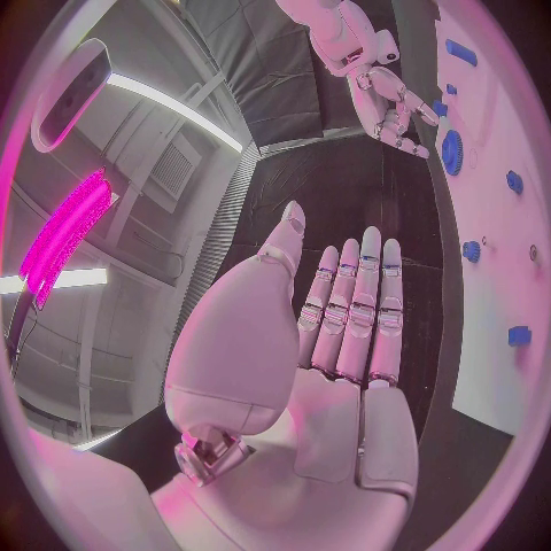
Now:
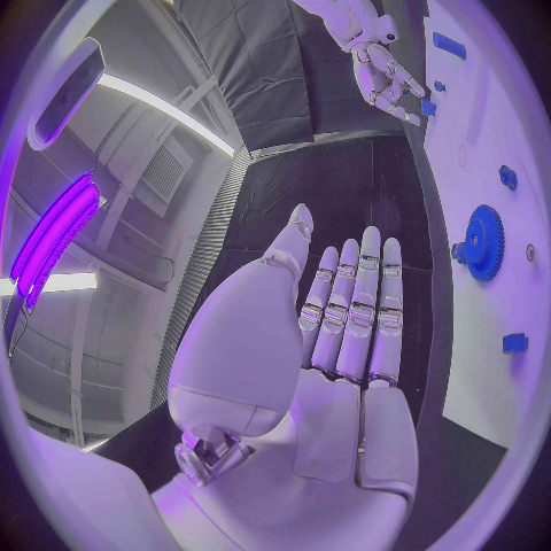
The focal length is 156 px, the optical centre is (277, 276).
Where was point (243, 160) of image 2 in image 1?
[252, 155]
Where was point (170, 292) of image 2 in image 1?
[180, 287]
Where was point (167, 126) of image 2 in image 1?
[175, 124]
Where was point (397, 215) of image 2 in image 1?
[407, 212]
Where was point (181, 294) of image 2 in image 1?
[191, 289]
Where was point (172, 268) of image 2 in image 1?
[182, 263]
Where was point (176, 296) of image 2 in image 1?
[185, 291]
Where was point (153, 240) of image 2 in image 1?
[162, 236]
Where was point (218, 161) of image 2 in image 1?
[227, 157]
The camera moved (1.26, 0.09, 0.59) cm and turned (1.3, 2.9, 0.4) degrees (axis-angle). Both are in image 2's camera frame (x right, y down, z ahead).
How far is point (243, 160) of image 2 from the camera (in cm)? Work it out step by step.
Match in image 1: (252, 155)
Lens distortion: too large to triangulate
Estimated depth ≈ 161.9 cm
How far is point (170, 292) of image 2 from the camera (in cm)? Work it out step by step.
Match in image 1: (180, 287)
Lens distortion: too large to triangulate
Estimated depth ≈ 151.1 cm
